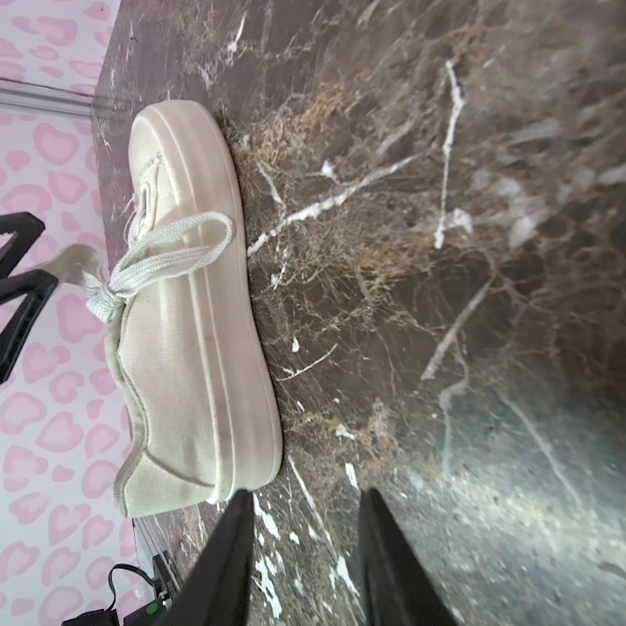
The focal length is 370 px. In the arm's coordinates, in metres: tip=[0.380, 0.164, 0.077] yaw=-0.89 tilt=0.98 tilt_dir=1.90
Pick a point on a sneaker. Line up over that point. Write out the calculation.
Sneaker: pixel (174, 307)
Going straight down, the gripper lands at: (449, 429)
Gap right in the picture ~ -0.144 m
Gap up in the picture ~ 0.026 m
Picture right, in the arm's axes = (cos(yaw), sin(yaw)) = (cos(-0.89), sin(-0.89)) = (0.629, -0.777)
Picture up, in the arm's axes = (-sin(yaw), cos(yaw)) = (0.777, 0.629)
Move = gap right * picture right + gap up * picture up = -0.144 * (0.629, -0.777) + 0.026 * (0.777, 0.629) = (-0.070, 0.128) m
Target = tip + move = (0.380, 0.164) + (-0.070, 0.128) = (0.310, 0.292) m
Distance to move = sqrt((-0.070)**2 + 0.128**2) = 0.146 m
Lined up already (within 0.02 m)? 0.146 >= 0.02, so no
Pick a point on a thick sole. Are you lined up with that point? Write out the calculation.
Thick sole: pixel (185, 126)
Going straight down, the gripper lands at: (449, 429)
Gap right in the picture ~ -0.175 m
Gap up in the picture ~ 0.127 m
Picture right, in the arm's axes = (cos(yaw), sin(yaw)) = (cos(-0.89), sin(-0.89)) = (0.629, -0.777)
Picture up, in the arm's axes = (-sin(yaw), cos(yaw)) = (0.777, 0.629)
Move = gap right * picture right + gap up * picture up = -0.175 * (0.629, -0.777) + 0.127 * (0.777, 0.629) = (-0.011, 0.216) m
Target = tip + move = (0.380, 0.164) + (-0.011, 0.216) = (0.369, 0.380) m
Distance to move = sqrt((-0.011)**2 + 0.216**2) = 0.216 m
Lined up (within 0.02 m)? 0.216 >= 0.02, so no
